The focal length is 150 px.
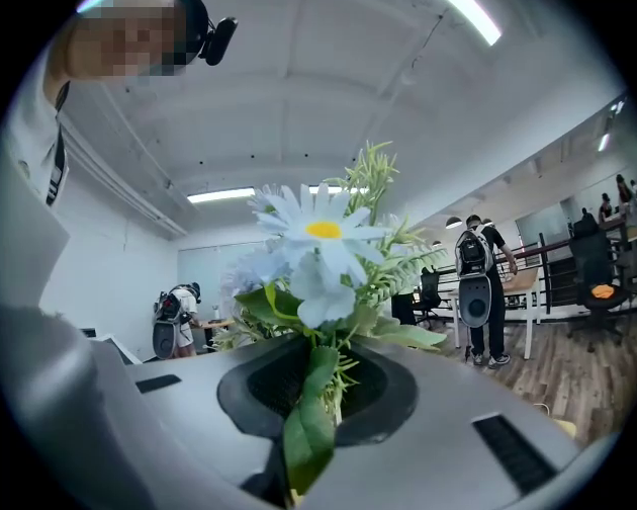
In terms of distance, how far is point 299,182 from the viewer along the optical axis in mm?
3757

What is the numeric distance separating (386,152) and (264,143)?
278.8 cm

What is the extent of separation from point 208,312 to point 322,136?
15.020 ft

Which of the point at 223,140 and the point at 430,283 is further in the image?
the point at 430,283

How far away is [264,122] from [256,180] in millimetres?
1438

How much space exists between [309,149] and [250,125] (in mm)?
1292

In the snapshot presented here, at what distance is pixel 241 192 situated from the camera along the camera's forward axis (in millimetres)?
2596

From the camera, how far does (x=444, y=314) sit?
8.534 ft

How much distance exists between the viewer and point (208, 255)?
340.6 centimetres

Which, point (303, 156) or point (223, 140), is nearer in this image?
point (223, 140)

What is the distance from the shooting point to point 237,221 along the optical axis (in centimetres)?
378.3

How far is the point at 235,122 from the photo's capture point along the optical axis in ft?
6.604

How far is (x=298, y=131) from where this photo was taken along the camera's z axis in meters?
2.472

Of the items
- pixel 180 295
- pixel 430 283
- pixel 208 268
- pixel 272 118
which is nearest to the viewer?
pixel 180 295

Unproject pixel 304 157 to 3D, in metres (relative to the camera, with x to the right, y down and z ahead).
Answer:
(-0.309, -2.183, 3.092)

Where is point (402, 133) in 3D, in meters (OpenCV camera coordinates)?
(1.842, -2.685, 2.588)

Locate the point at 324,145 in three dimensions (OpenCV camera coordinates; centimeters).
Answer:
(11.2, -233.7, 286.3)

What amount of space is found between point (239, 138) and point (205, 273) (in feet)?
10.177

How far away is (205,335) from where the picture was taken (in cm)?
229.7

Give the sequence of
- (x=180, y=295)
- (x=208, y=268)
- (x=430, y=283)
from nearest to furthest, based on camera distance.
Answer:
1. (x=180, y=295)
2. (x=430, y=283)
3. (x=208, y=268)

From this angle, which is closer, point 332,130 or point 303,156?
point 332,130

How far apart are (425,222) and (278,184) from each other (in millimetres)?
3784

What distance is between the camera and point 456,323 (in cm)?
151.6
